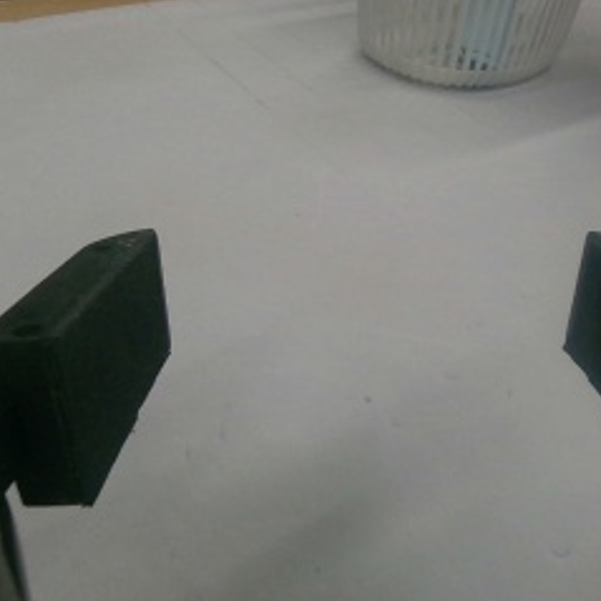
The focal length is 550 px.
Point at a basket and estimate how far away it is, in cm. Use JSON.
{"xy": [468, 36], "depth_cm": 27.2}
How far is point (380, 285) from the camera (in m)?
0.187
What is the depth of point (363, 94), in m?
0.285
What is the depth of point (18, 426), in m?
0.071
